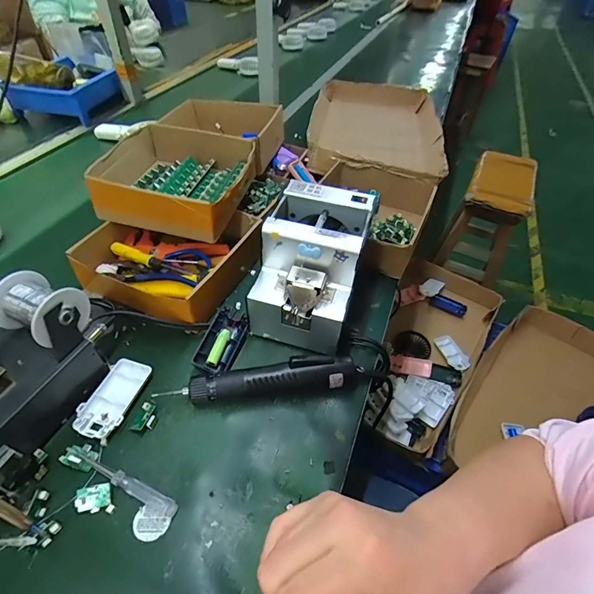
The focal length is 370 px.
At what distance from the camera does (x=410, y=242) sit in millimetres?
625

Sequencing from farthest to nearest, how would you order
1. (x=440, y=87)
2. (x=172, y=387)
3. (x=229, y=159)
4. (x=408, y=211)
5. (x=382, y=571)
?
(x=440, y=87), (x=408, y=211), (x=229, y=159), (x=172, y=387), (x=382, y=571)

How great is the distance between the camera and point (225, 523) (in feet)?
1.158

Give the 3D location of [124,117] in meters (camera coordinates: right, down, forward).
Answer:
(-0.497, -0.517, 1.055)

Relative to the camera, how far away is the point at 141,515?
1.160 feet

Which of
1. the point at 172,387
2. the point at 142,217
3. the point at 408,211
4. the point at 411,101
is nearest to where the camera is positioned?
the point at 172,387

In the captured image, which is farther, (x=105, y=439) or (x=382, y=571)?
(x=105, y=439)

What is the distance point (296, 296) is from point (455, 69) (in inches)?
56.61

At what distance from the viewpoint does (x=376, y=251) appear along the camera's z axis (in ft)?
1.841

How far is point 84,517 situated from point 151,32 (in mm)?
1456

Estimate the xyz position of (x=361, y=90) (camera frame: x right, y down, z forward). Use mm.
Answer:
(184, -592, 1045)

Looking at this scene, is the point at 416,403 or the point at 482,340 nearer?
the point at 416,403

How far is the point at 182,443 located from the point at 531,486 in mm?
337

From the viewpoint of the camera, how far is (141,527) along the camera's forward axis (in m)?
0.347

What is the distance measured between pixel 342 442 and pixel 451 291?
742mm

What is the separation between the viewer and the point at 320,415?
0.431m

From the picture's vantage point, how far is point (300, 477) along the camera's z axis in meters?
0.383

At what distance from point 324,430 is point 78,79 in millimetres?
1059

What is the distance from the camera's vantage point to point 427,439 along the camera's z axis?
719 millimetres

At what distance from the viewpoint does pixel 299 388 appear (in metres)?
0.435

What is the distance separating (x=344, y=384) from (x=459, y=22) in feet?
8.083

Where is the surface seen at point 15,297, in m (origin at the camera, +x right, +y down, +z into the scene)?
(-0.291, 0.000, 0.377)

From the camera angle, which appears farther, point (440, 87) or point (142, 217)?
point (440, 87)
